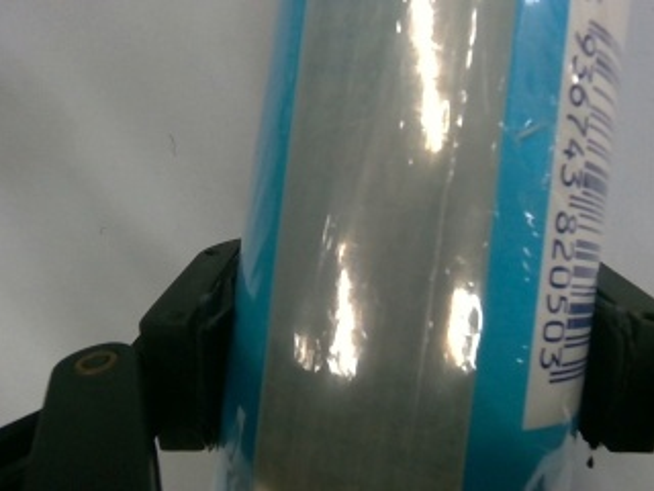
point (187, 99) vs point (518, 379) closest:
point (518, 379)
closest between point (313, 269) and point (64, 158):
point (313, 269)
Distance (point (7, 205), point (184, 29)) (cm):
7.1
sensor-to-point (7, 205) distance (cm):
13.1
